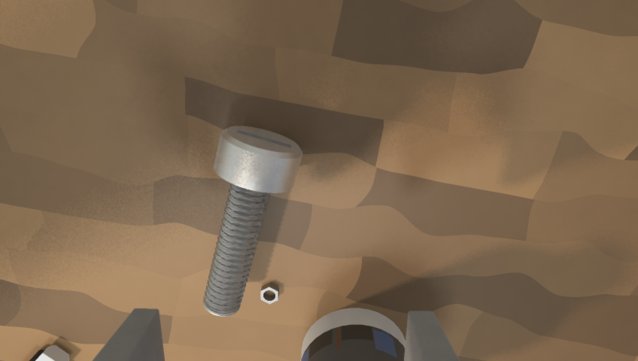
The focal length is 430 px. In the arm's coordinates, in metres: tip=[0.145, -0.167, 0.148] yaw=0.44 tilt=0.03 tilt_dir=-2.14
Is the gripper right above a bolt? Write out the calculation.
Bolt: at (245, 208)
Going straight down, the gripper lands at: (301, 223)
Error right in the picture ~ -0.024 m
Error up in the picture ~ 0.020 m
Picture right, in the arm's axes = (cos(yaw), sin(yaw)) = (cos(0.44), sin(0.44)) = (0.905, 0.426)
Picture up, in the arm's axes = (-sin(yaw), cos(yaw)) = (-0.426, 0.905)
Move = error right * picture right + error up * picture up = -0.024 * (0.905, 0.426) + 0.020 * (-0.426, 0.905) = (-0.030, 0.008) m
Target = tip + move = (0.145, -0.167) + (-0.030, 0.008) = (0.115, -0.159) m
Distance to move = sqrt((-0.030)**2 + 0.008**2) = 0.031 m
Lined up (within 0.02 m)? 0.031 >= 0.02, so no
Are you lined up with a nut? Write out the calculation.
Nut: at (267, 297)
Going straight down, the gripper lands at: (301, 223)
Error right in the picture ~ -0.019 m
Error up in the picture ~ -0.044 m
Picture right, in the arm's axes = (cos(yaw), sin(yaw)) = (cos(0.44), sin(0.44)) = (0.905, 0.426)
Picture up, in the arm's axes = (-sin(yaw), cos(yaw)) = (-0.426, 0.905)
Move = error right * picture right + error up * picture up = -0.019 * (0.905, 0.426) + (-0.044) * (-0.426, 0.905) = (0.002, -0.048) m
Target = tip + move = (0.145, -0.167) + (0.002, -0.048) = (0.147, -0.215) m
Distance to move = sqrt(0.002**2 + (-0.048)**2) = 0.048 m
Lined up (within 0.02 m)? 0.048 >= 0.02, so no
